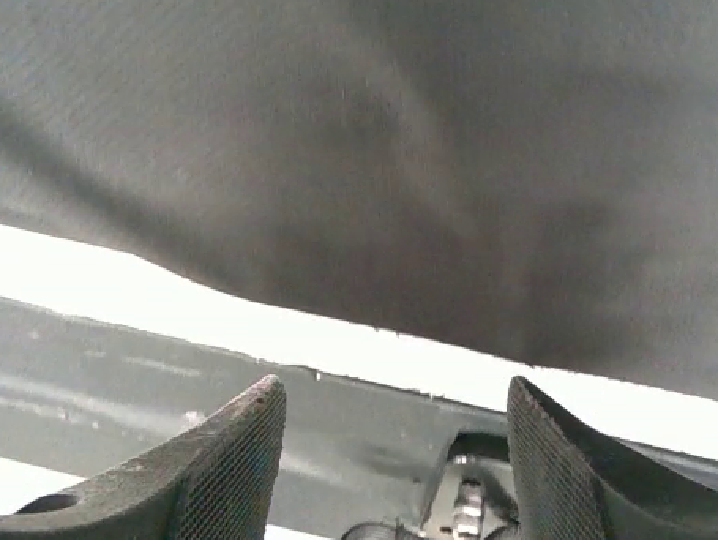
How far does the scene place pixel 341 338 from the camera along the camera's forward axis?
0.163 metres

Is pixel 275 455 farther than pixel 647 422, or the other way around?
pixel 647 422

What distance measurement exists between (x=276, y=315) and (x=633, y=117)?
0.320 feet

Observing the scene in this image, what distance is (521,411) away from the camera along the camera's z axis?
12.6 centimetres

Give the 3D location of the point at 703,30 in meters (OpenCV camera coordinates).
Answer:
(0.051, -0.036, 0.091)

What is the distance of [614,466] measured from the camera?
0.086 metres

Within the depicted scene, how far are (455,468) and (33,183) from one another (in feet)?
0.474

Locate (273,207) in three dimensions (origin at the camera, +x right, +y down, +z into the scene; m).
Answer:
(-0.018, -0.013, 0.136)

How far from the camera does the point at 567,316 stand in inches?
5.45

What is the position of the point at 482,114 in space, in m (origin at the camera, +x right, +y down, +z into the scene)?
(0.022, -0.027, 0.109)

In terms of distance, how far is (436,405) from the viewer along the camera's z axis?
176mm

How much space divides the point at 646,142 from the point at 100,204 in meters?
0.118

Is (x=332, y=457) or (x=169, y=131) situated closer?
(x=169, y=131)

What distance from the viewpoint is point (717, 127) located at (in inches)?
3.95

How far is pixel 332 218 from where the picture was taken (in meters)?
0.135

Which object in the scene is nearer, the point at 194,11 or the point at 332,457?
the point at 194,11

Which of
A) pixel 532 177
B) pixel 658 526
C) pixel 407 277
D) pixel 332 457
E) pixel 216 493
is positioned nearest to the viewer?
pixel 658 526

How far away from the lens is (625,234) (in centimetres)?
11.9

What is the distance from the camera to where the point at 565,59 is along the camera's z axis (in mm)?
99

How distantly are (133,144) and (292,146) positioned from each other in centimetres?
3.5

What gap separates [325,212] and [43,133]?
6.2 centimetres

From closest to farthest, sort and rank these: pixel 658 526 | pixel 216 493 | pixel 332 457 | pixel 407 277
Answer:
pixel 658 526
pixel 216 493
pixel 407 277
pixel 332 457

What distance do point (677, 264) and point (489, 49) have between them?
5.9 centimetres
